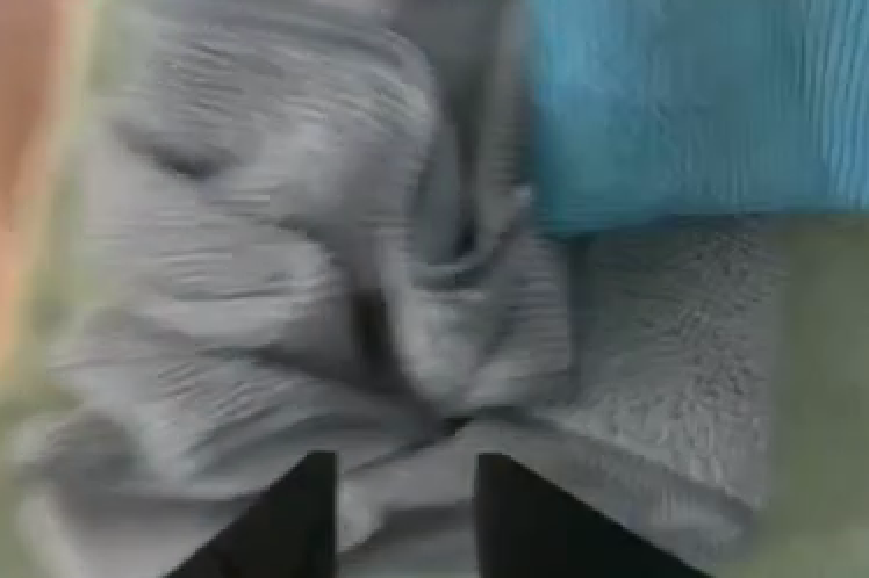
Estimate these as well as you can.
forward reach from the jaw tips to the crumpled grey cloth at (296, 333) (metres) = 0.039
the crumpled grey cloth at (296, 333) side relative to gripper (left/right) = left
